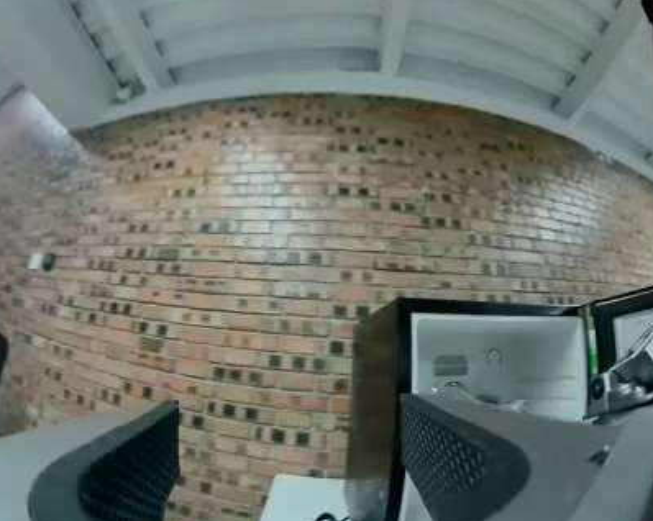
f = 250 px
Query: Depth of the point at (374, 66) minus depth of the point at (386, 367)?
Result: around 1.173 m
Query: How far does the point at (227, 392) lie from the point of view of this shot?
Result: around 0.727 m
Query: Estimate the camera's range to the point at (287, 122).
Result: around 1.184 m
